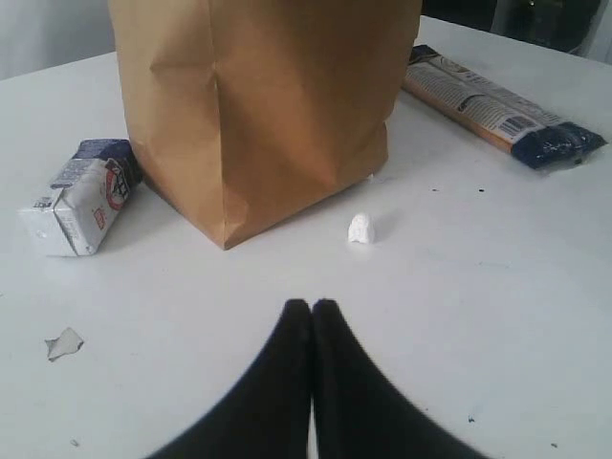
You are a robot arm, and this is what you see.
Q: Depth of the point at (536, 410) from the viewer? A rough figure will do.
A: 264mm
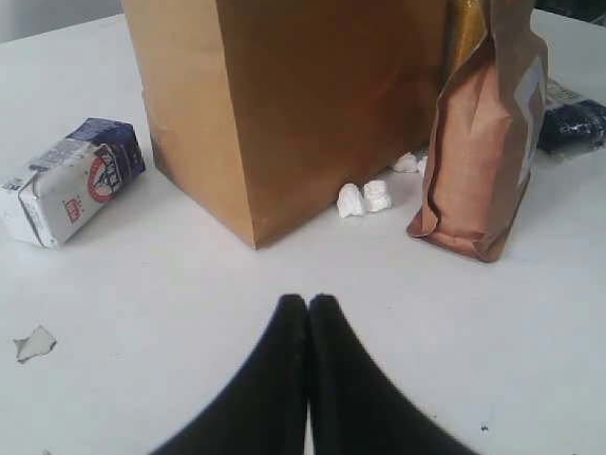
Q: Depth of the point at (573, 300) from the viewer? A rough figure will do.
A: 334mm
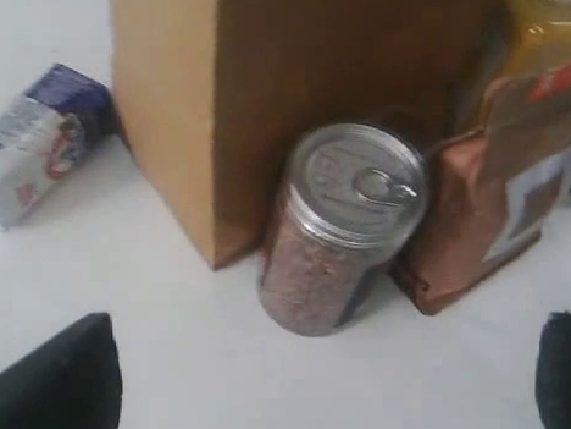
Q: Depth of the point at (282, 98) from the viewer? A rough figure will do.
A: 283mm
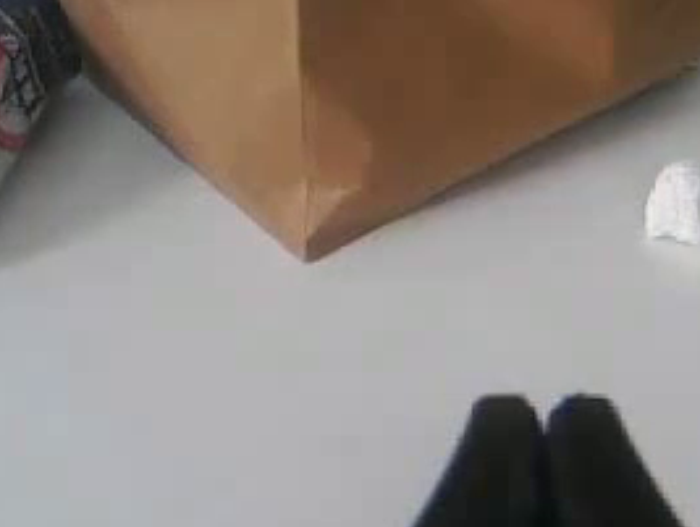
Q: Depth of the point at (329, 61) from the viewer? A rough figure will do.
A: 341mm
